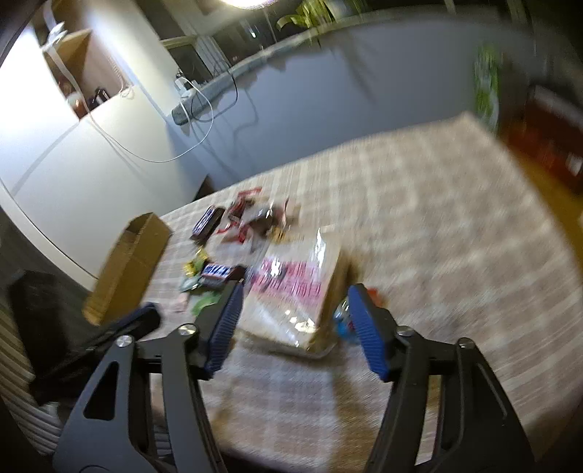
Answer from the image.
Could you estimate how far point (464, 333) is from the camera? roughly 121 millimeters
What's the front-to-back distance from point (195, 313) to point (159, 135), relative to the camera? roughly 423 millimeters
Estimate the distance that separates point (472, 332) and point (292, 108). roughly 753 millimeters
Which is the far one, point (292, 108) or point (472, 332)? point (292, 108)
